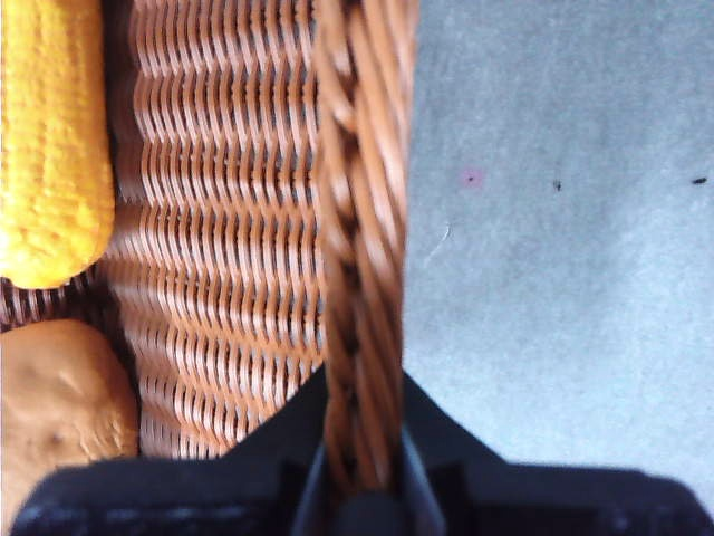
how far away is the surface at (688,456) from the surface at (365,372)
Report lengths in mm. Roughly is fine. 207 mm
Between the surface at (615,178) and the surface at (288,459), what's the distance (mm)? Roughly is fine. 190 mm
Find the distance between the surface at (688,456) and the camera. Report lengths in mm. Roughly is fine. 222 mm
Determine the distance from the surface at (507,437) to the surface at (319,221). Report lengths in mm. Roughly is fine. 153 mm
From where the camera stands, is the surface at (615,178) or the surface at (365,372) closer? the surface at (365,372)
